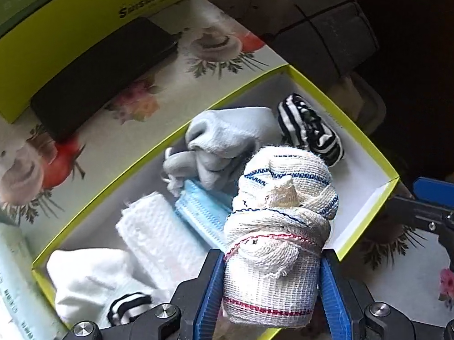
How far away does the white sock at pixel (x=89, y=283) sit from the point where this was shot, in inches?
around 5.7 in
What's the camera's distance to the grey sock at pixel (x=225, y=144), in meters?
around 0.179 m
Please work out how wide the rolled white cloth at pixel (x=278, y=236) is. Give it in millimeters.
around 42 mm
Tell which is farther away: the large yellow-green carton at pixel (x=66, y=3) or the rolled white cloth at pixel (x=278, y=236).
the large yellow-green carton
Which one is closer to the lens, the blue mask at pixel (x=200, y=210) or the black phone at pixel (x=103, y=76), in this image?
the blue mask
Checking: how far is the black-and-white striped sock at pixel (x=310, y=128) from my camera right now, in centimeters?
around 23.2 cm
